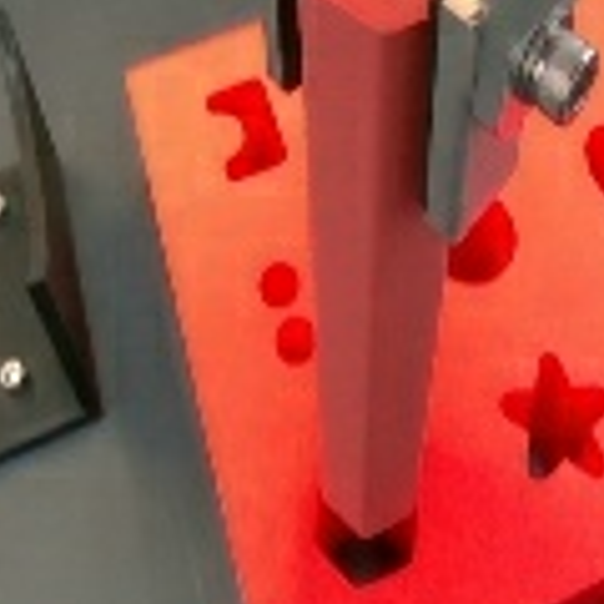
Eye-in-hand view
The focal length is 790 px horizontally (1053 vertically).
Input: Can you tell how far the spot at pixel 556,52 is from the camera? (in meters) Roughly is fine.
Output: 0.11 m.
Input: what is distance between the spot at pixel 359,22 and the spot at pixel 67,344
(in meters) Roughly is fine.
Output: 0.21 m.
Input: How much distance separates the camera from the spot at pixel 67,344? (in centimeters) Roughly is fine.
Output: 30 cm.
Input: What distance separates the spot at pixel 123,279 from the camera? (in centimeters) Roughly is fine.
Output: 36 cm.
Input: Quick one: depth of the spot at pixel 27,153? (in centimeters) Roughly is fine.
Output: 32 cm.
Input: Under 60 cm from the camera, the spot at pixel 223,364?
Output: Yes.
